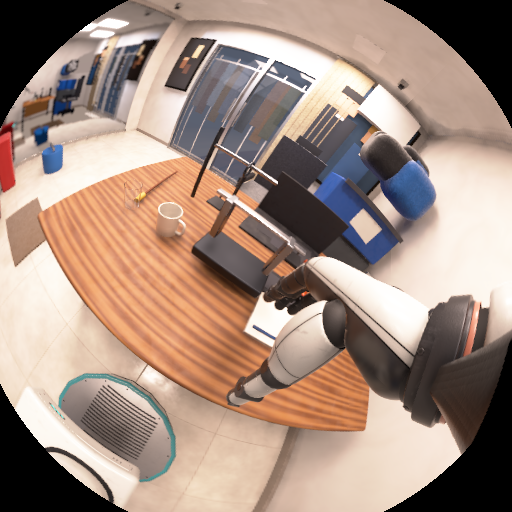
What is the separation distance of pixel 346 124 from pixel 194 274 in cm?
246.5

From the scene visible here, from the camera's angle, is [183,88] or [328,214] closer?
[328,214]

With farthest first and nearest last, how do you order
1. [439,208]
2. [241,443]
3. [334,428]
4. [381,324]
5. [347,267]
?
1. [439,208]
2. [241,443]
3. [334,428]
4. [347,267]
5. [381,324]

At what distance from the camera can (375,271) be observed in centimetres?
136.3

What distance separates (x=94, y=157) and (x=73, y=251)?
101.78 inches

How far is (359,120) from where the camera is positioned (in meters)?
1.467

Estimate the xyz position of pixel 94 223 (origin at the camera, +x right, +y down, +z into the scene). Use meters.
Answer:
(-0.575, -0.116, 0.414)

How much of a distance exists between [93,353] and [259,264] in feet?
3.805

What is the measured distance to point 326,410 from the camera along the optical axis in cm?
42.1

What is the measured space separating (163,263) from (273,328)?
16.62 inches

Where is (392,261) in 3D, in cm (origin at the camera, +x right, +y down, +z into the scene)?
(122.3, 4.9, 120.7)

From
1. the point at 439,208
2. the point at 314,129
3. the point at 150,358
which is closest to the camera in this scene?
the point at 150,358

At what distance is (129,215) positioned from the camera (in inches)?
20.61

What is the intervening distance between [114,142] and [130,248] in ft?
10.736

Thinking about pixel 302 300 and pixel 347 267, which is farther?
pixel 302 300

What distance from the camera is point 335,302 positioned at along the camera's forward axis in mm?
96

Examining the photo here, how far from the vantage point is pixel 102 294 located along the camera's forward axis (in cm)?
33.0

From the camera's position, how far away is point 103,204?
0.474 meters

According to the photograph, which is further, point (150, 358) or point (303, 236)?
point (303, 236)

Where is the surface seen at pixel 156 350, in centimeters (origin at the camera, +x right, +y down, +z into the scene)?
(-25.0, 23.7, 33.7)

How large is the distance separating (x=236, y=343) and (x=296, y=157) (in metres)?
1.791

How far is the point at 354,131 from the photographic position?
5.207ft

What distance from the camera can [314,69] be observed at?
1263mm
